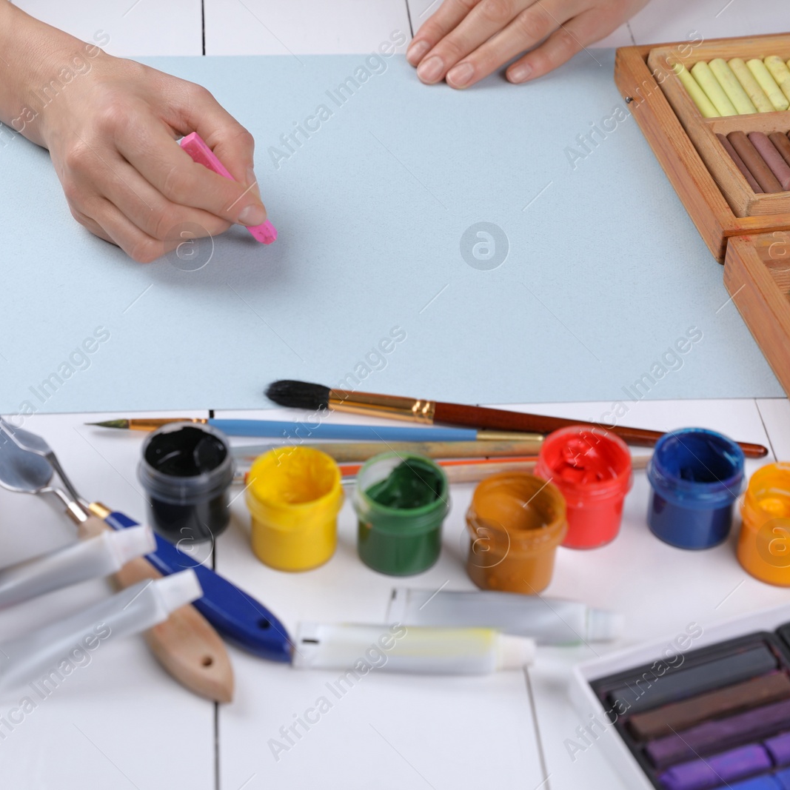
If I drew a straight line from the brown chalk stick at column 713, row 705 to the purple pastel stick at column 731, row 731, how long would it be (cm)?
About 1.0cm apart.

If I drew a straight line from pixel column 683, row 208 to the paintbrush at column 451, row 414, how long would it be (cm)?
About 19.2cm apart.

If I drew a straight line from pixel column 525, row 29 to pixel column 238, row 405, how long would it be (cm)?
About 29.0cm apart.

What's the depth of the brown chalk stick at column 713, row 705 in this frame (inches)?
Depth: 22.8in.

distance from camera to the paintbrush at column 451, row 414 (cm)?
Looks like 68.0cm.

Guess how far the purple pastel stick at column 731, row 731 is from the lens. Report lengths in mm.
575mm, roughly.

